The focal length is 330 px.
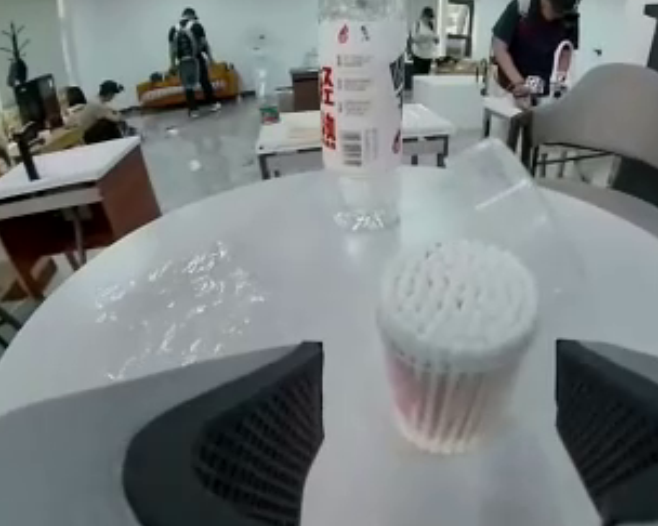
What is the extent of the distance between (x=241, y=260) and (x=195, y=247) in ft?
0.16

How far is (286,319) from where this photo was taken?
20.8 centimetres

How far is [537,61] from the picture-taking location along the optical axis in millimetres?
1212

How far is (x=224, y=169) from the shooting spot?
296.1cm

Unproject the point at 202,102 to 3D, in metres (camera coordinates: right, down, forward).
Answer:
(-2.242, -2.500, 5.210)

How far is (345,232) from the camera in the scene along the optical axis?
271 millimetres

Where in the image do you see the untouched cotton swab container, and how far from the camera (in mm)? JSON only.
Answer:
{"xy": [455, 340], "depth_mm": 83}

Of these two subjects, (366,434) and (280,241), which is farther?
(280,241)

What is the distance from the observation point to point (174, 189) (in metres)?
2.73

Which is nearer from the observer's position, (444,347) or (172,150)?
(444,347)

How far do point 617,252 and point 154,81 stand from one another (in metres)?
6.70

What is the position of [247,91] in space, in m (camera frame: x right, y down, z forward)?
(-1.611, -2.939, 5.583)

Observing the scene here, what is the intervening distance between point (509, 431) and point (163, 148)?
4.21 meters

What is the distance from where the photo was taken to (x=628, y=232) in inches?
8.17

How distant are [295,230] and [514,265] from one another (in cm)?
21.1

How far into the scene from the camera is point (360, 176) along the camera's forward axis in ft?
0.76

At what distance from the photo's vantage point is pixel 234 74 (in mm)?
5323

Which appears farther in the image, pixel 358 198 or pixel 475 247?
pixel 358 198
